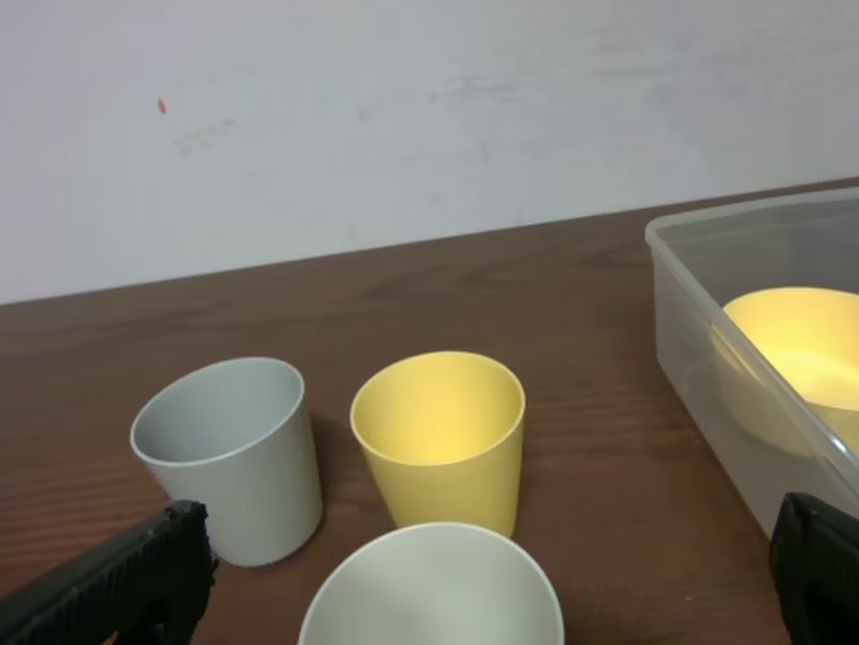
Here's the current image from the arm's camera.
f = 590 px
If you pan a magnifier downward starting at the photo's top edge, which of the yellow cup @ (435, 412) or the pale round plastic cup @ (441, 584) does it pass over first?
Answer: the yellow cup
Cropping slivers off the image's upper edge, which object is lost sooner, the yellow cup @ (435, 412) or the pale round plastic cup @ (441, 584)?
Answer: the yellow cup
